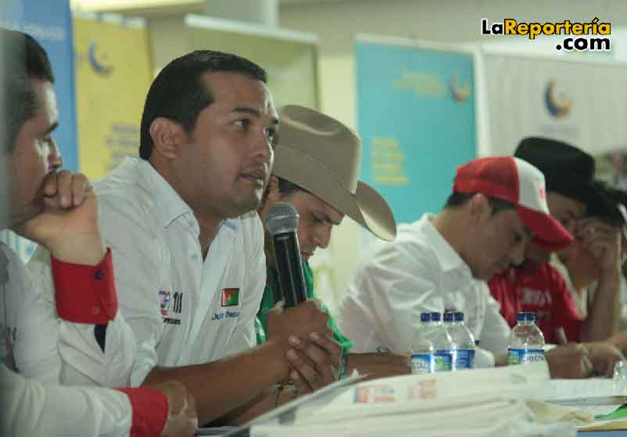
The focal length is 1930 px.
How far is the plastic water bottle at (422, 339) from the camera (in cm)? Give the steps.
Edge pixels: (423, 312), (423, 373)
Actual size ≈ 15.1 cm
Size in the image = 373 − 312 = 61 px
Distance from the camera = focal length × actual size / size in the image = 1930 × 15.1 / 61 = 477.8 cm
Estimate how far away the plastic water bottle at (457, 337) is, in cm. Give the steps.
Edge pixels: (455, 311), (464, 369)
Actual size ≈ 13.7 cm
Size in the image = √((464 − 455)² + (369 − 311)²) = 59 px
Distance from the camera = focal length × actual size / size in the image = 1930 × 13.7 / 59 = 448.2 cm
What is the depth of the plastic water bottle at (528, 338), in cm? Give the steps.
Edge pixels: (526, 312), (526, 363)
Actual size ≈ 13.9 cm
Size in the image = 363 − 312 = 51 px
Distance from the camera = focal length × actual size / size in the image = 1930 × 13.9 / 51 = 526.0 cm
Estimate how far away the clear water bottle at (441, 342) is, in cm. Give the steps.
Edge pixels: (440, 313), (443, 371)
Actual size ≈ 13.1 cm
Size in the image = √((443 − 440)² + (371 − 313)²) = 58 px
Distance from the camera = focal length × actual size / size in the image = 1930 × 13.1 / 58 = 435.9 cm
